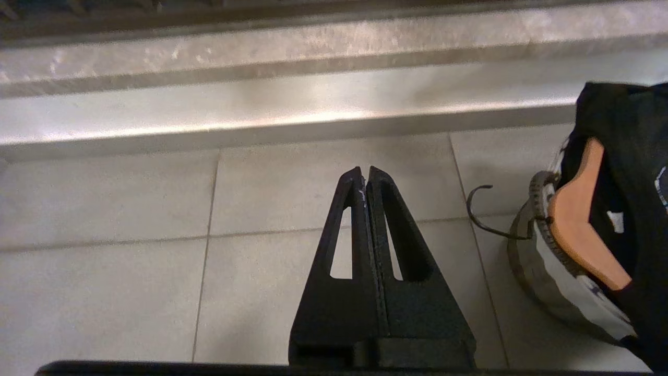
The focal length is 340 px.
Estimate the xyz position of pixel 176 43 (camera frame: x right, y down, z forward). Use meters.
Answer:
(-0.296, -0.280, 0.638)

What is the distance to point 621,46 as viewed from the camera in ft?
2.033

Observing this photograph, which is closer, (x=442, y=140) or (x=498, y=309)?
(x=498, y=309)

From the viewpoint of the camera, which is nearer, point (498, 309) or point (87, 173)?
point (498, 309)

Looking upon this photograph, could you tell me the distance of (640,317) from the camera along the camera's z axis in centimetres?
32.8

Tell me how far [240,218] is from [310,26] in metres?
0.429

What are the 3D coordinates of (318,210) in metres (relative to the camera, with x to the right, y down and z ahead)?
(-0.033, 0.040, 0.773)

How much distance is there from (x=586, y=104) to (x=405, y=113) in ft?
1.259

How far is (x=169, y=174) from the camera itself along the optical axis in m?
0.832

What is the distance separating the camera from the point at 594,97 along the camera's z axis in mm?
452

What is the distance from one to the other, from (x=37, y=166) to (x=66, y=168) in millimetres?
82

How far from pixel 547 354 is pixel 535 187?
0.430 meters

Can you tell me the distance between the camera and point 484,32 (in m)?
0.619

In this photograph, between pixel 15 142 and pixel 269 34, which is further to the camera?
pixel 15 142

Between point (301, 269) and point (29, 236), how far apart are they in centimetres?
64.7

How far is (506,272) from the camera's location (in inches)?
27.22

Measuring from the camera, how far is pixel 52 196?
2.714 feet

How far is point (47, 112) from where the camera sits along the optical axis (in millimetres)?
745

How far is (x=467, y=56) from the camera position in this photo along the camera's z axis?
0.622 metres

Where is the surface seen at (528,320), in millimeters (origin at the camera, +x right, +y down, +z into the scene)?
(380, 248, 653)

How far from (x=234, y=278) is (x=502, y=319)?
546mm
